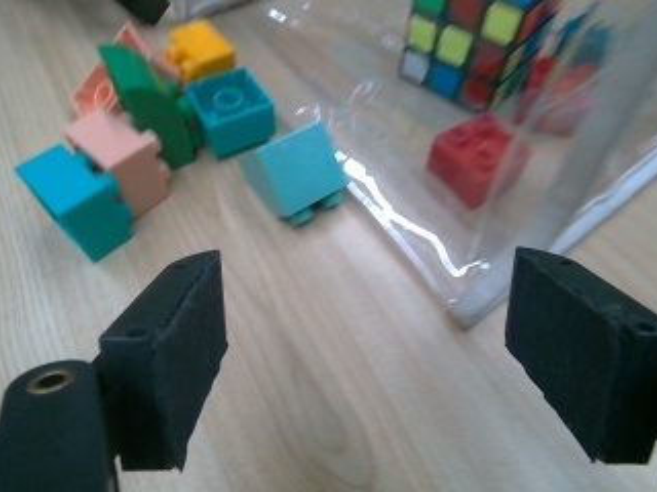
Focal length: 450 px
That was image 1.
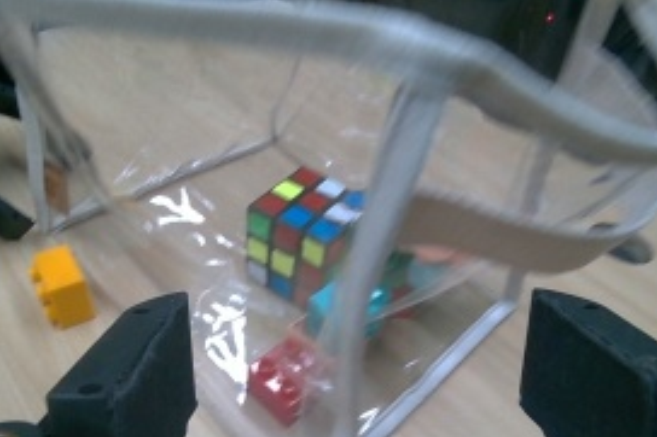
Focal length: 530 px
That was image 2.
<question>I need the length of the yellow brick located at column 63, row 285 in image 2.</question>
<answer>4.4 cm</answer>
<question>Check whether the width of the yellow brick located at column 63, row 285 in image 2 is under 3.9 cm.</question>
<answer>yep</answer>
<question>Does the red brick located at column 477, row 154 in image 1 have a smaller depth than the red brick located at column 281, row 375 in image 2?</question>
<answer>yep</answer>
